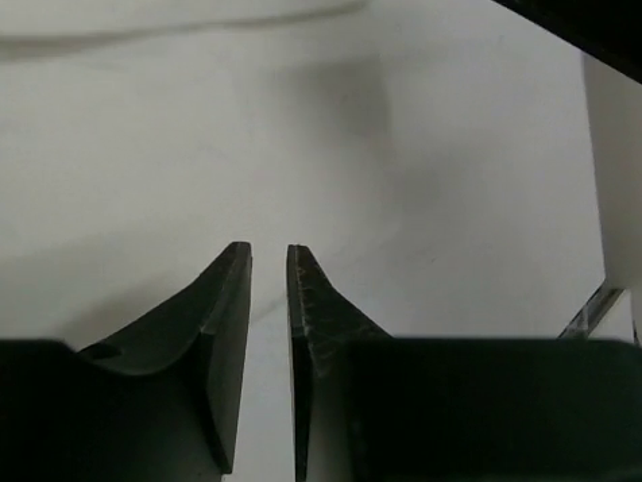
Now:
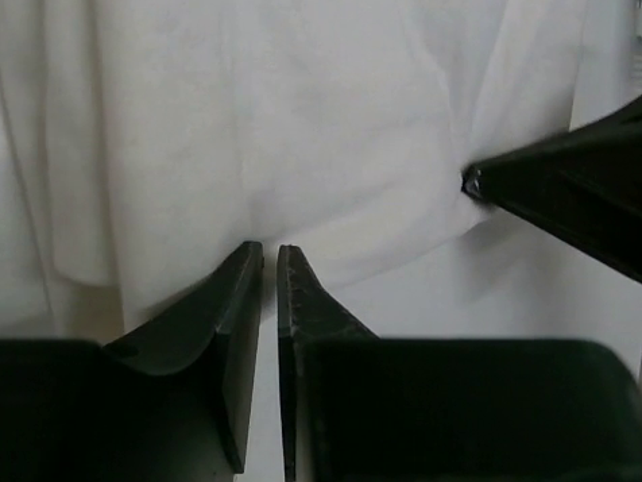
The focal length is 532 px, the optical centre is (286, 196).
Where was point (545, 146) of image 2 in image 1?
moved
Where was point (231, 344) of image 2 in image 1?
on the gripper
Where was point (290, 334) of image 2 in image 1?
on the gripper
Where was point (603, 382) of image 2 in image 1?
on the gripper
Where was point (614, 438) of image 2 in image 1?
on the gripper
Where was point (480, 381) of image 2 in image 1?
on the gripper
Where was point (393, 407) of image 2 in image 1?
on the gripper
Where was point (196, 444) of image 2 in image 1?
on the gripper
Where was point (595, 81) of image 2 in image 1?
out of view
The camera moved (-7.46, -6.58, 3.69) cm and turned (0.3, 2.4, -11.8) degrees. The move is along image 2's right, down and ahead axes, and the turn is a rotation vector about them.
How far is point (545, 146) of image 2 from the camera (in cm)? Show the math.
Same point in image 1: it moved, so can't triangulate
Depth by eye: about 22.7 cm
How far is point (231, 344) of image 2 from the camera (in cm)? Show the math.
Same point in image 1: it moves with the camera, so can't triangulate
Depth by eye: about 9.6 cm
